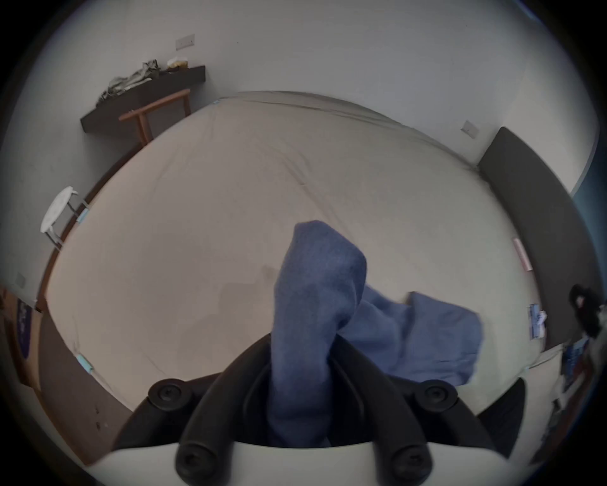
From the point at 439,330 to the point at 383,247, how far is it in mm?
190

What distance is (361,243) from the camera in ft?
1.08

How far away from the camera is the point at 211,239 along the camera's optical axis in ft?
0.93

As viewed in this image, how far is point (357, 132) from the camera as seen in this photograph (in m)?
0.65

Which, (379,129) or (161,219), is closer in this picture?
(161,219)

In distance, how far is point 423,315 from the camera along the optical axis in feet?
0.77

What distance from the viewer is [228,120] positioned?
1.858 ft

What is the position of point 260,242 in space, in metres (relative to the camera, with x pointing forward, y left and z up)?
(0.297, 0.074, 0.002)

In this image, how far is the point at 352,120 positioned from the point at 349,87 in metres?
0.41

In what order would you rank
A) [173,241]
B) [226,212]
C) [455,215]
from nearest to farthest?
1. [173,241]
2. [226,212]
3. [455,215]

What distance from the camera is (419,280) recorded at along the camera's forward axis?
308 millimetres

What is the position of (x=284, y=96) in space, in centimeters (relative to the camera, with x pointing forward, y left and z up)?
(84.7, 12.0, 89.5)

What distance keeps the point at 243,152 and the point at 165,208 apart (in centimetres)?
25.7

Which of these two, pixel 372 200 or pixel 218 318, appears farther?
pixel 372 200

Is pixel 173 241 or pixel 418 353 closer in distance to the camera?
pixel 418 353

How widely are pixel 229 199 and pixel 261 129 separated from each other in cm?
36.5

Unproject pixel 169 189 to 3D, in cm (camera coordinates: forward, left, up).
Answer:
(33.1, 31.4, 12.7)

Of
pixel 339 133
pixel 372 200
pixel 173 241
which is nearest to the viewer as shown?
pixel 173 241

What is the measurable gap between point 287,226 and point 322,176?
180 mm

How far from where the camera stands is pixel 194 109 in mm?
1027

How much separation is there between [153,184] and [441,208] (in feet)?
2.75

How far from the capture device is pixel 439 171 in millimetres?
637

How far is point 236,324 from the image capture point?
221 mm
